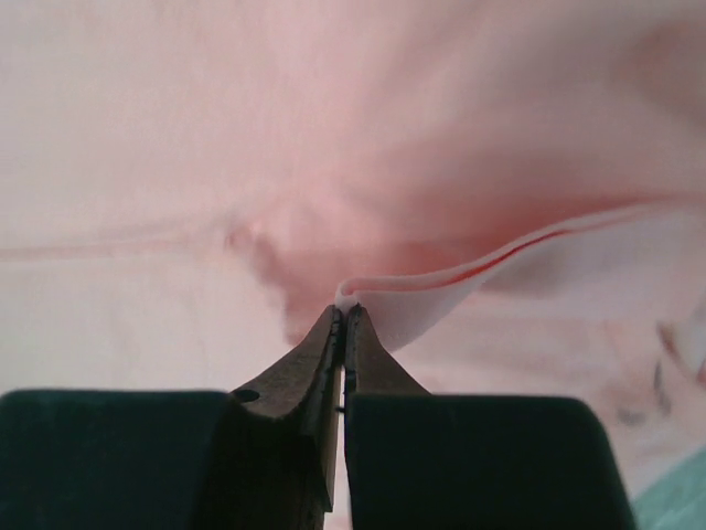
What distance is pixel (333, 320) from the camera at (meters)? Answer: 0.127 m
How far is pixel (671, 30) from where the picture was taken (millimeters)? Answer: 158 mm
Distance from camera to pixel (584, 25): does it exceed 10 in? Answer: no
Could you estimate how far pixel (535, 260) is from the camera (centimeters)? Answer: 19.4 cm
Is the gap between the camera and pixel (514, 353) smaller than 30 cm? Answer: yes
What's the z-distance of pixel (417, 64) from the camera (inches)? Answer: 6.4 in
